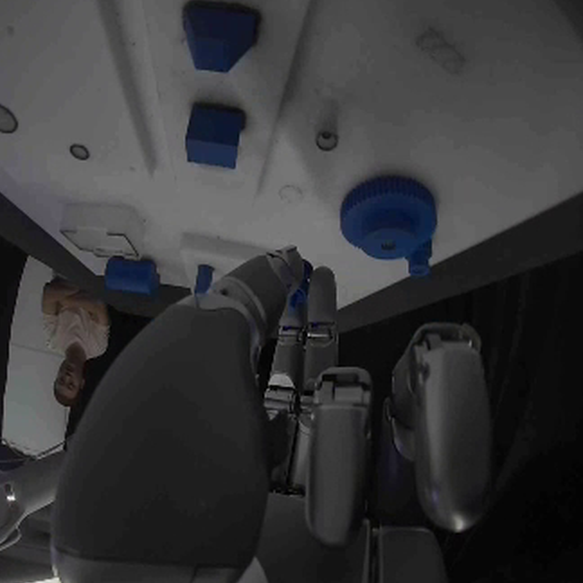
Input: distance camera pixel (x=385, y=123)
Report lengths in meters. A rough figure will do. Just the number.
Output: 0.09
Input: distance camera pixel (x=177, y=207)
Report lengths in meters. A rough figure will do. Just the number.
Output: 0.16
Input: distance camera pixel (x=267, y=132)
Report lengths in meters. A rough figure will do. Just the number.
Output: 0.10
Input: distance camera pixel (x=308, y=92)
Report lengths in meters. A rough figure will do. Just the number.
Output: 0.09
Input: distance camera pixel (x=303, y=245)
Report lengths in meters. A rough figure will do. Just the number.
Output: 0.19
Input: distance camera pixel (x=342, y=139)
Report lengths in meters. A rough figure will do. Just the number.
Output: 0.10
